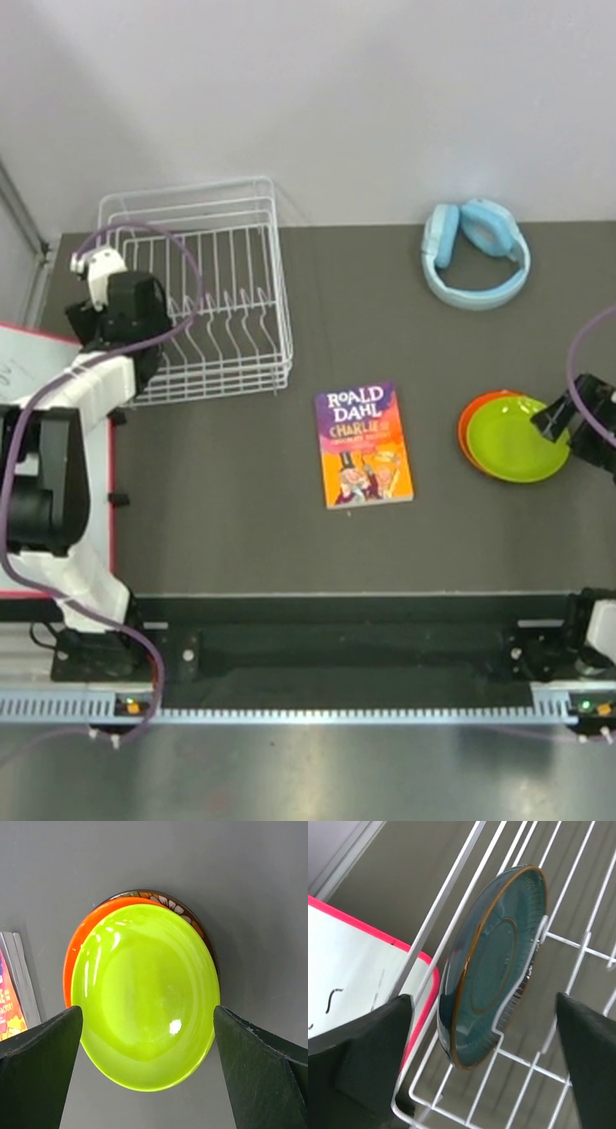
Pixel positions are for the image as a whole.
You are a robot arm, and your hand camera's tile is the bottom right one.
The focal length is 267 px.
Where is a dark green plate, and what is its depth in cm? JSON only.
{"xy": [491, 965], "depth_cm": 17.7}
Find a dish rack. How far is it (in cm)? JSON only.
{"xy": [580, 941], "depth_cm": 25.0}
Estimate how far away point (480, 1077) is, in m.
0.229
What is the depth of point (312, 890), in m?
0.315
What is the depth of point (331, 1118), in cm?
7.6
